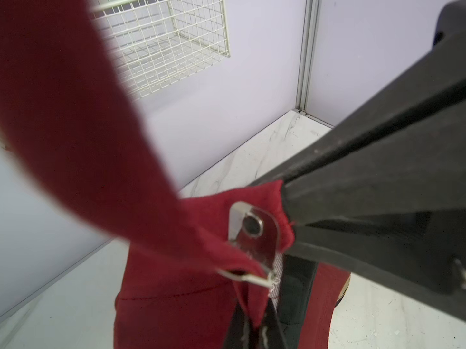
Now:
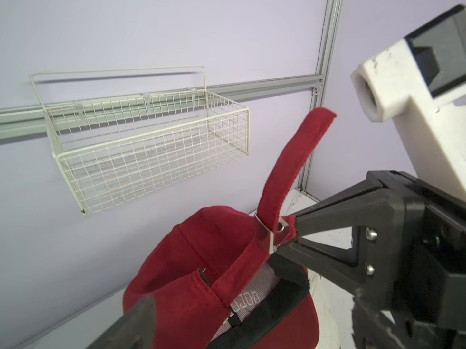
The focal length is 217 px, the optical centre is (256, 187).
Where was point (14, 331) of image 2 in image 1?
[16, 287]
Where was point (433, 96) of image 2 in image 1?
moved
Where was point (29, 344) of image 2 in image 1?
[36, 297]
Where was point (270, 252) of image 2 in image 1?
moved
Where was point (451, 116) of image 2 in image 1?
moved
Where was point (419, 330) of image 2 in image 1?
moved
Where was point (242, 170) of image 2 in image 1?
[229, 91]
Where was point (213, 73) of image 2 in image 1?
out of view
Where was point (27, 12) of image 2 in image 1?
out of view
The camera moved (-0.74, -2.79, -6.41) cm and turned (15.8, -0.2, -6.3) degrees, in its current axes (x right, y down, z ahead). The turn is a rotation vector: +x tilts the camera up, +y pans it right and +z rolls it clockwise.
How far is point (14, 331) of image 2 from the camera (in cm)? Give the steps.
Match in image 1: (16, 287)
Lens distortion: small, but non-square pixels can throw off triangulation
Estimated depth ≈ 41.8 cm
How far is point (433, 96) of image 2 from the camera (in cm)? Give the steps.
Match in image 1: it moved, so can't triangulate
Estimated depth ≈ 10.3 cm
